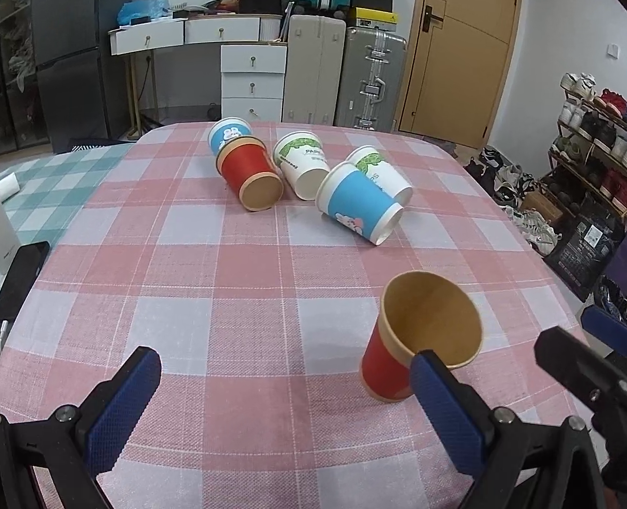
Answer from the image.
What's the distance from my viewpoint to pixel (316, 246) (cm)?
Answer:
36.0 cm.
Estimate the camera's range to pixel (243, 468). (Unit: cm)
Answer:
16.8 cm.
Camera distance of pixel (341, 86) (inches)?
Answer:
66.9 in.
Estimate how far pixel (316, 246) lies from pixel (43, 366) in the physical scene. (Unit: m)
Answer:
0.331 m.
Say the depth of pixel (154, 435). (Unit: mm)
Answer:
171 mm.
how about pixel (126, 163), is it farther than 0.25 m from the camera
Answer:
Yep.
